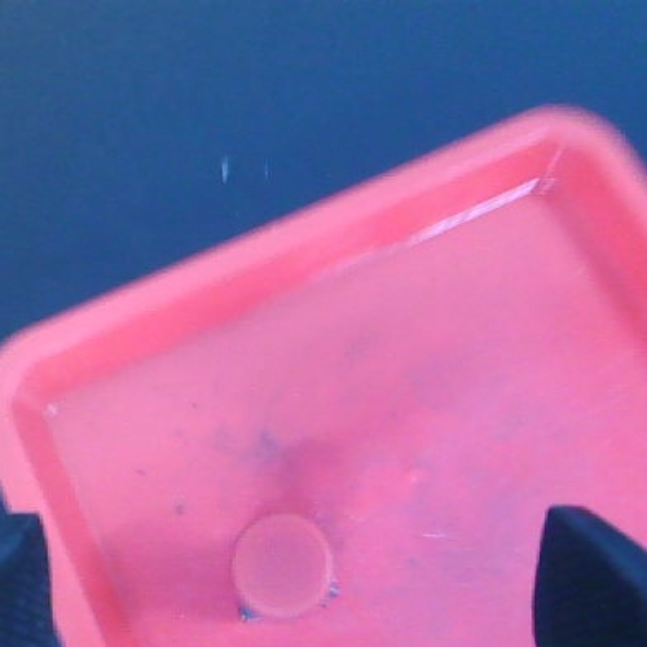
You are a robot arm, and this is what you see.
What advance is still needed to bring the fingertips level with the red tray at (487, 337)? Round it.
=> 29cm
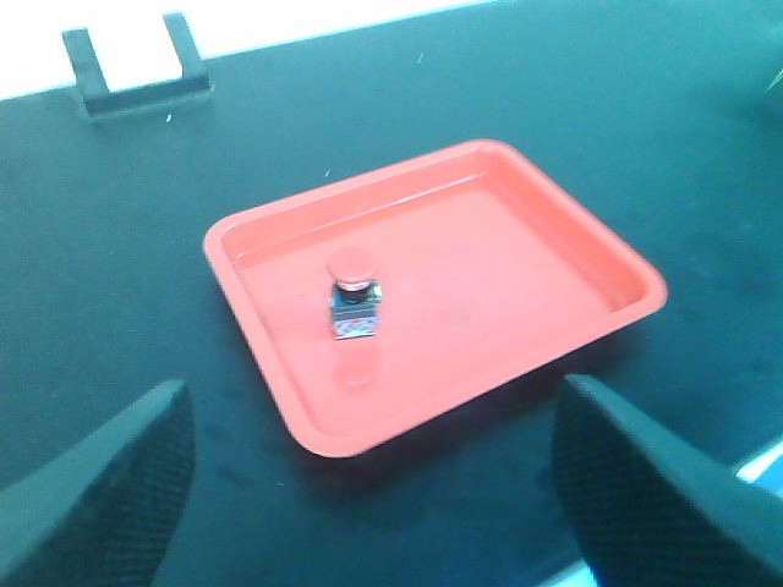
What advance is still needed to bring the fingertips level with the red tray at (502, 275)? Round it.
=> 41cm
